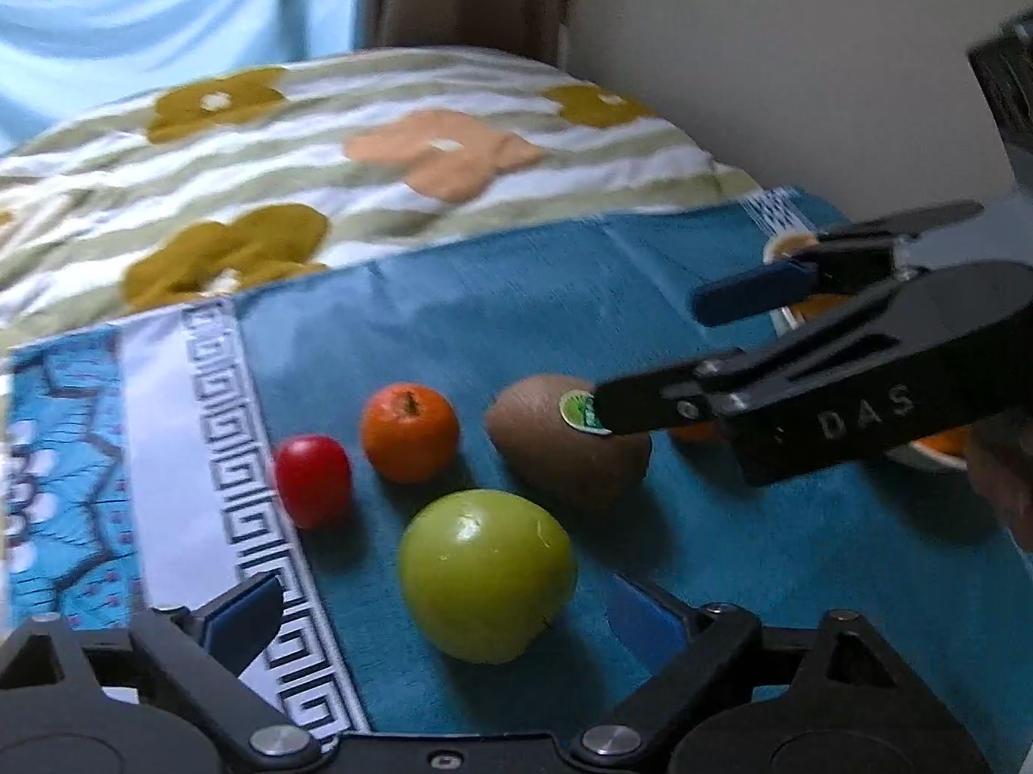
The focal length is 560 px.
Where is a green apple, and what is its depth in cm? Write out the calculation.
Location: (484, 575)
Opposite edges: (424, 635), (539, 507)
Span in the image = √((539 − 424)² + (635 − 507)²) = 172 px
Actual span ≈ 5.2 cm
Depth = focal length × actual span / span in the image = 560 × 5.2 / 172 = 16.9 cm
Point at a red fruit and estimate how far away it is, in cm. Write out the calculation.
Location: (312, 478)
Opposite edges: (310, 435), (317, 528)
Span in the image = √((317 − 310)² + (528 − 435)²) = 93 px
Actual span ≈ 3.4 cm
Depth = focal length × actual span / span in the image = 560 × 3.4 / 93 = 20.5 cm
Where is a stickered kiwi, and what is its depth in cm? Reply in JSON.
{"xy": [564, 457], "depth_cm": 20.0}
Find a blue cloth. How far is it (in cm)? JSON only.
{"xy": [531, 290], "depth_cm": 29.8}
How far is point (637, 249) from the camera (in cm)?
33.1
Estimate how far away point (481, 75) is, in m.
0.949
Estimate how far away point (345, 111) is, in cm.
81.9
